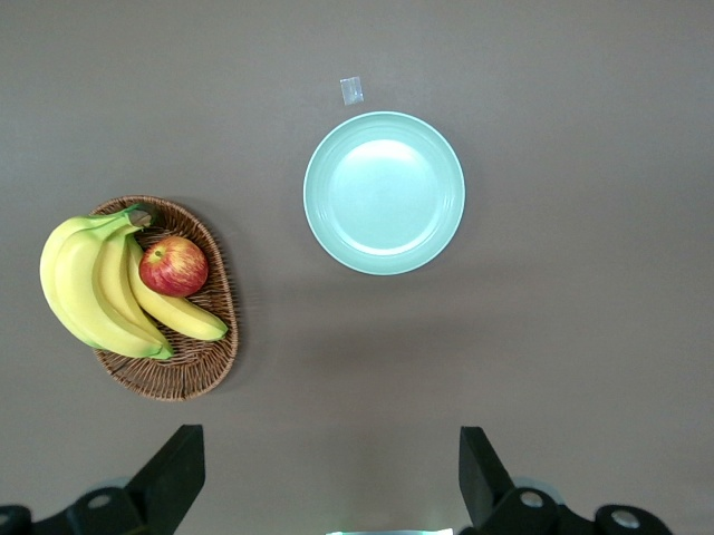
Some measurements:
how far forward must the claw go to be level with the pale mint-green plate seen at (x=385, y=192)
A rough figure will do. Say it as you would aloud.
Fifteen inches.
I'm aiming for the pale mint-green plate: left or right from here?
Right.
